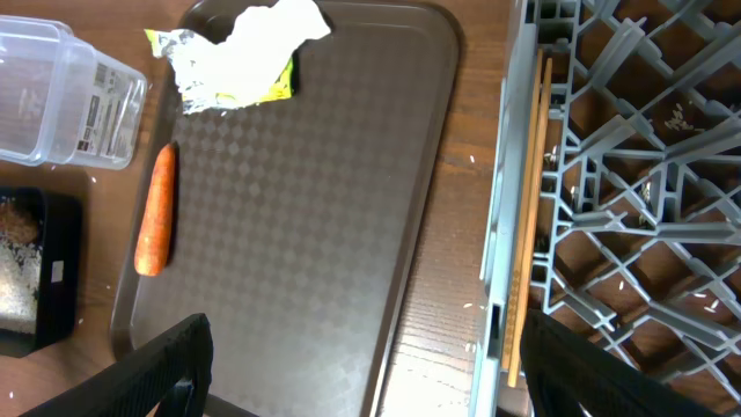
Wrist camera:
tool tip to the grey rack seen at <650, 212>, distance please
Approximately 25.8 centimetres
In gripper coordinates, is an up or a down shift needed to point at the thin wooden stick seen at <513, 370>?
Down
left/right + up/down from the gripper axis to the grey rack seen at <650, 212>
Right by 19.6 centimetres / down by 4.0 centimetres
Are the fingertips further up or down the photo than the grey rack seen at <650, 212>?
Down
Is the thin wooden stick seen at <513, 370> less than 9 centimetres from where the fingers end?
No
